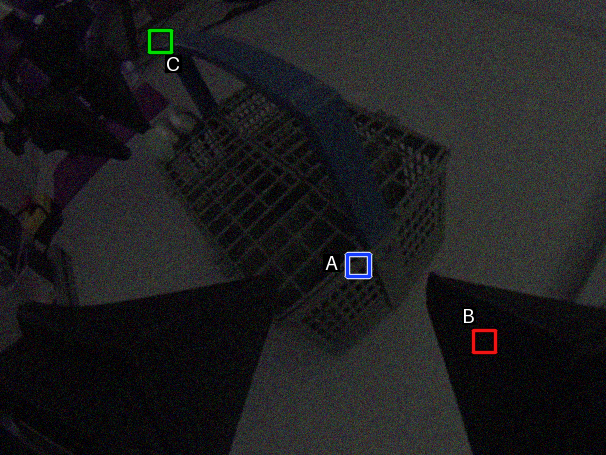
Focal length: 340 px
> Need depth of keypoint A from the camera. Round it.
Its depth is about 7 inches.
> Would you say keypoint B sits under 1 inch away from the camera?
nope
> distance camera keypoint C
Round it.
The camera is 39 inches from keypoint C.
